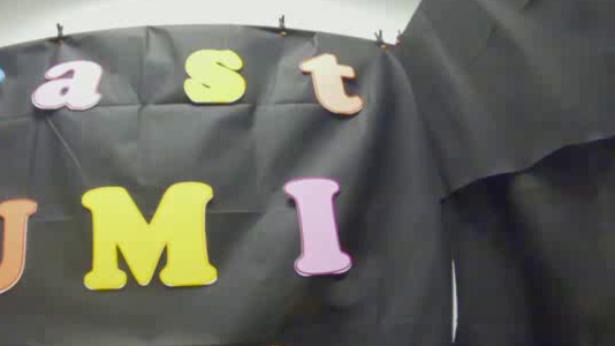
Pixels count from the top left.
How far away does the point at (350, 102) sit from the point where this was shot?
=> The distance between the lens and the point at (350, 102) is 48.1 inches.
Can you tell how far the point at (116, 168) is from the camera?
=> The point at (116, 168) is at a depth of 35.7 inches.
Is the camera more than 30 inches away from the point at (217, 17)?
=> Yes
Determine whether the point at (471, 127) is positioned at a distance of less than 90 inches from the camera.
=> Yes
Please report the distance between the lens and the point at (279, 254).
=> Relative to the camera, the point at (279, 254) sits at a depth of 37.0 inches.
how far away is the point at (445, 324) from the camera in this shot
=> The range from the camera to the point at (445, 324) is 38.5 inches.
